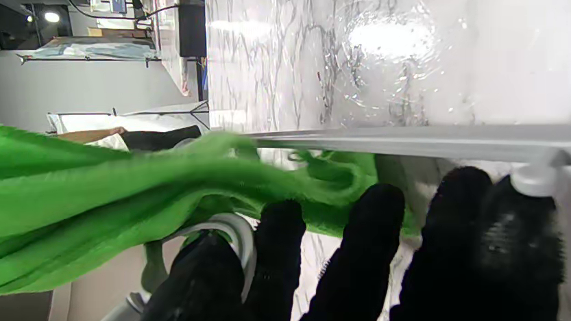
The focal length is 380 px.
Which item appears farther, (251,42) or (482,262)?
(251,42)

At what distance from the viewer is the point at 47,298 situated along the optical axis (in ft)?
2.165

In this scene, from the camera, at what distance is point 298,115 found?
14.25 inches

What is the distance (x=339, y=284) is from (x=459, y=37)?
0.122 m

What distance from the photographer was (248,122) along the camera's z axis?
54.8 centimetres

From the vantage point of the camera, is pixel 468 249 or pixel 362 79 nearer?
pixel 468 249

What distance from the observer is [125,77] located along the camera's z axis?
4.233 metres

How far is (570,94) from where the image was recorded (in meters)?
0.124

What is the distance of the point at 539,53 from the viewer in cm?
13.3

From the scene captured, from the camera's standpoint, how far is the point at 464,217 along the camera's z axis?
0.110 metres

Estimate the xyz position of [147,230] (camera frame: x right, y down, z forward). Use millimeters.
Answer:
(-59, 30, 162)

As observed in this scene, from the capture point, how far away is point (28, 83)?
440.3cm

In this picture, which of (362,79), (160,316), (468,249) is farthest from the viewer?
(362,79)

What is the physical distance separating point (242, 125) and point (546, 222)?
20.53 inches

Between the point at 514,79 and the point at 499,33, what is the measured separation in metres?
0.020

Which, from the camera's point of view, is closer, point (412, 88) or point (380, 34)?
point (412, 88)

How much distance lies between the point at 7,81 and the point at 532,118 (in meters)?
5.485

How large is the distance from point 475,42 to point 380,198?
0.081 m

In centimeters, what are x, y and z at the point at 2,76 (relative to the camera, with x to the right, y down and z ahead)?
(-324.3, -95.3, 442.1)

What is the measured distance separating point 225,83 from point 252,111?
0.185 metres

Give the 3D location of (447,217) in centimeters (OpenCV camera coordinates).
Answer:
(5.0, 1.8, 11.3)

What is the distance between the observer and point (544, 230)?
0.285 feet

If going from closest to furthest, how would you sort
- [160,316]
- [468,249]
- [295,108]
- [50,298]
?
[160,316] < [468,249] < [295,108] < [50,298]
